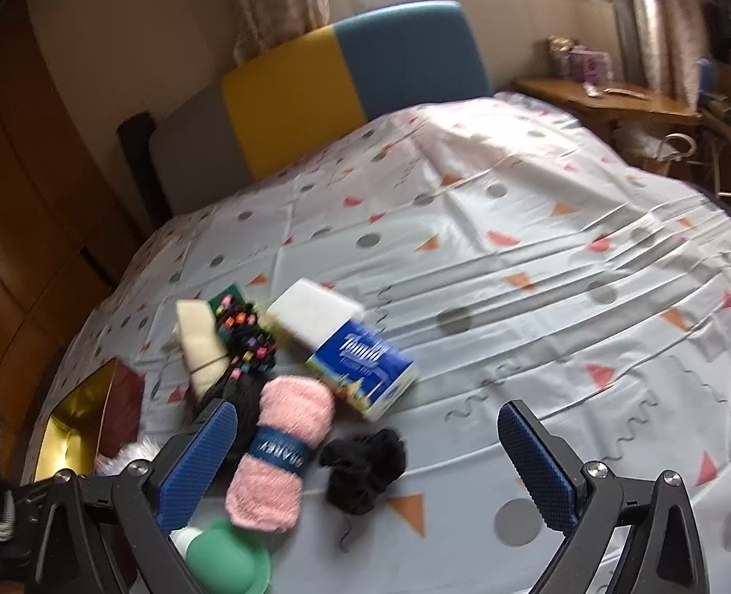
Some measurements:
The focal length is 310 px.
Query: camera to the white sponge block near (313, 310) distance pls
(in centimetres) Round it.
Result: ~30 centimeters
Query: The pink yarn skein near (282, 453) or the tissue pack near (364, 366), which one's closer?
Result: the pink yarn skein
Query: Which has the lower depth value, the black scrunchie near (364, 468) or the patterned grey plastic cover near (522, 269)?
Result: the black scrunchie
